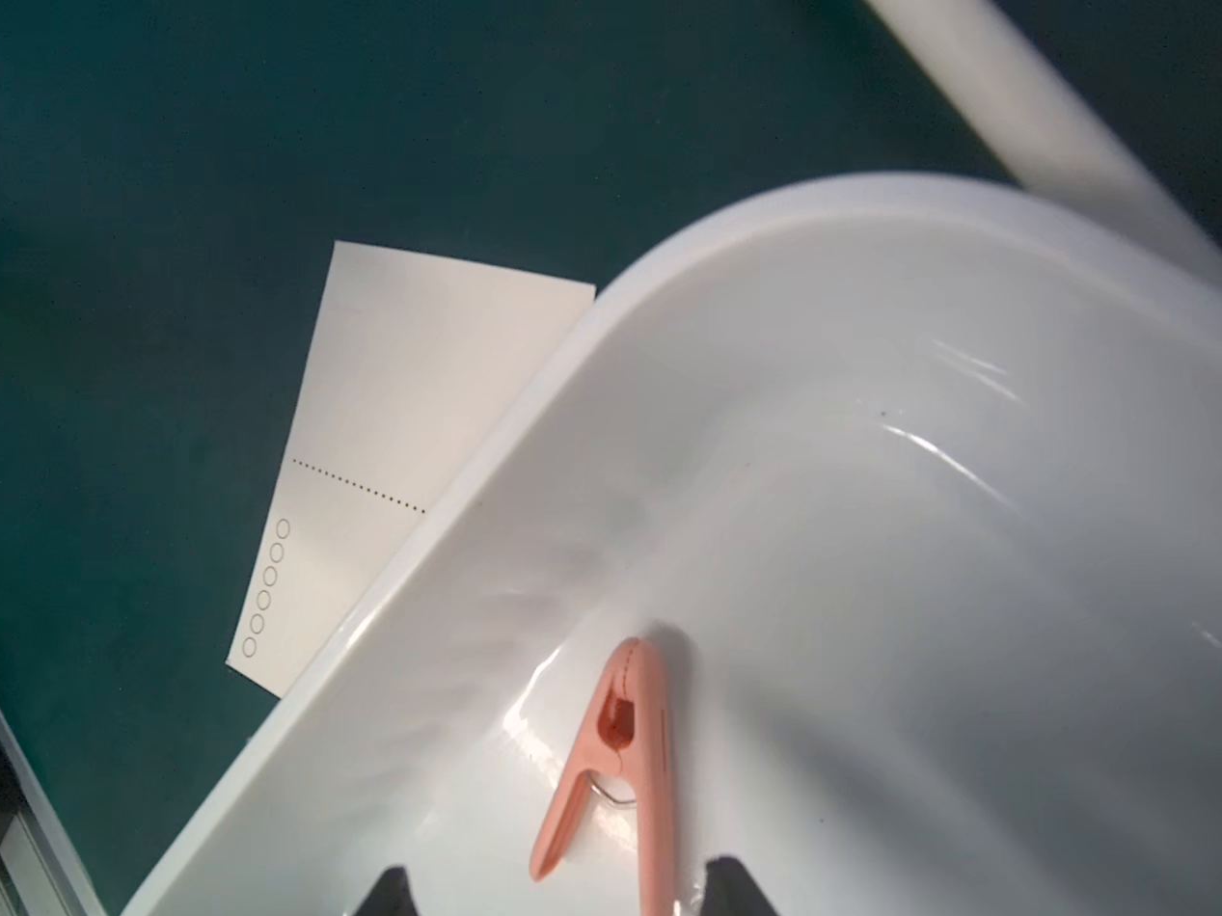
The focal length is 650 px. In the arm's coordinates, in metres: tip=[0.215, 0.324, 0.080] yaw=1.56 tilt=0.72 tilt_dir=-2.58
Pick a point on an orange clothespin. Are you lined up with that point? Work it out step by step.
Orange clothespin: pixel (624, 740)
Going straight down, the gripper lands at: (652, 819)
Gap right in the image ≈ -0.007 m
Gap up in the image ≈ 0.015 m
Image right, in the arm's axes = (cos(yaw), sin(yaw)) = (cos(1.56), sin(1.56)) = (0.011, 1.000)
Image up, in the arm's axes = (-sin(yaw), cos(yaw)) = (-1.000, 0.011)
Move = gap right · image right + gap up · image up = -0.007 · (0.011, 1.000) + 0.015 · (-1.000, 0.011) = (-0.015, -0.007) m
Target = tip + move = (0.215, 0.324) + (-0.015, -0.007) = (0.200, 0.317) m
Distance to move = √((-0.015)² + (-0.007)²) = 0.017 m
Lined up (within 0.02 m)? 0.017 < 0.02, so yes
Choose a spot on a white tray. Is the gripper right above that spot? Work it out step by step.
White tray: pixel (1036, 548)
Going straight down, the gripper lands at: (652, 819)
Gap right in the image ≈ 0.074 m
Gap up in the image ≈ 0.054 m
Image right, in the arm's axes = (cos(yaw), sin(yaw)) = (cos(1.56), sin(1.56)) = (0.011, 1.000)
Image up, in the arm's axes = (-sin(yaw), cos(yaw)) = (-1.000, 0.011)
Move = gap right · image right + gap up · image up = 0.074 · (0.011, 1.000) + 0.054 · (-1.000, 0.011) = (-0.053, 0.075) m
Target = tip + move = (0.215, 0.324) + (-0.053, 0.075) = (0.162, 0.399) m
Distance to move = √((-0.053)² + 0.075²) = 0.092 m
Lined up (within 0.02 m)? 0.092 ≥ 0.02, so no
